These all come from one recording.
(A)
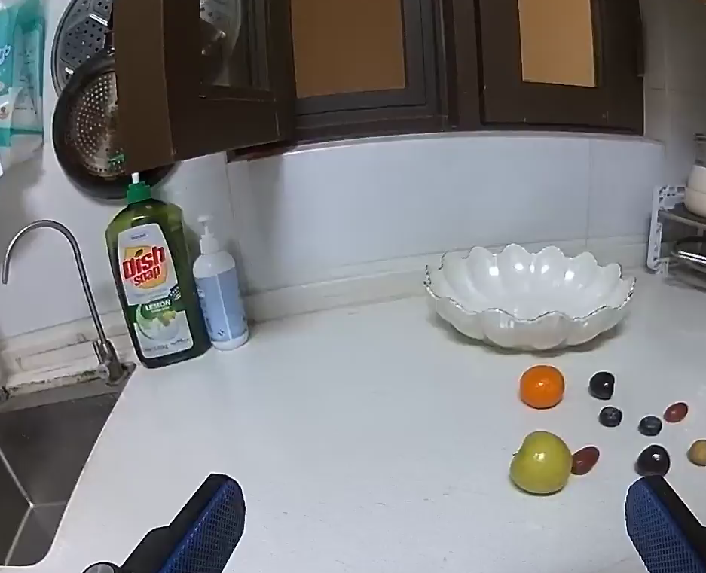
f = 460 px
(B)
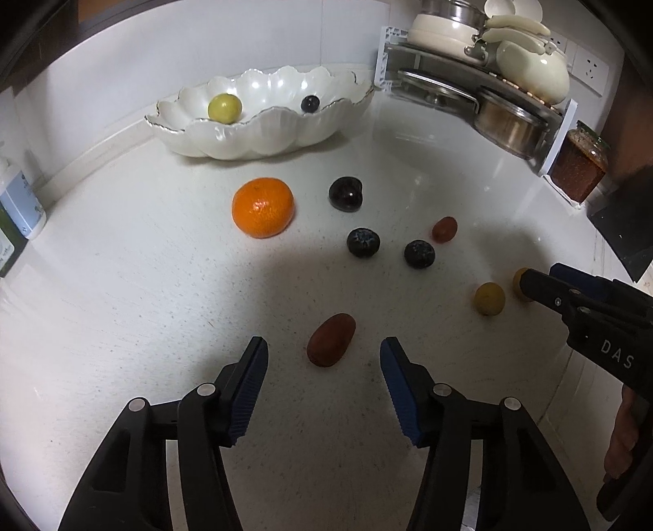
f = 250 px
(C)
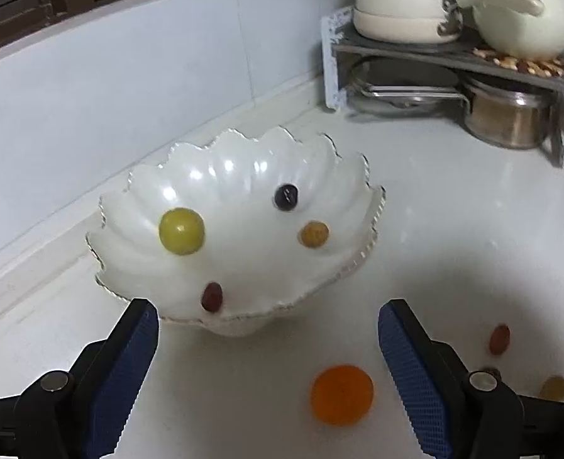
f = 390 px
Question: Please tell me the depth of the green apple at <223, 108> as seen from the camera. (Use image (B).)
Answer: 10.2 inches

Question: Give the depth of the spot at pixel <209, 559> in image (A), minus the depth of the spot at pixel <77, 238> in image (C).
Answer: -12.7 inches

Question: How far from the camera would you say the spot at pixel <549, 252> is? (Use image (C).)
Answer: 13.6 inches

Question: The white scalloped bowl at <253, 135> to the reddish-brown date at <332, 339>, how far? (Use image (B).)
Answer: 6.9 inches

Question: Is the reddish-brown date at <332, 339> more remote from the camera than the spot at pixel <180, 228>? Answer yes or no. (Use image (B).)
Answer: no

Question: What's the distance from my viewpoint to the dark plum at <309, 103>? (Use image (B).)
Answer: 11.5 inches

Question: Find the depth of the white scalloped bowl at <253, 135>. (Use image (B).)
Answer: 7.2 inches

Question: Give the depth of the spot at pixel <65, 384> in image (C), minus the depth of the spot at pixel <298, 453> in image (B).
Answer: -1.2 inches

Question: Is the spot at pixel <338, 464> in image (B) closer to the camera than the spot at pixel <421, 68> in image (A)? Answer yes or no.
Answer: yes

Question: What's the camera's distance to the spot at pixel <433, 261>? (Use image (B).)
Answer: 6.4 inches

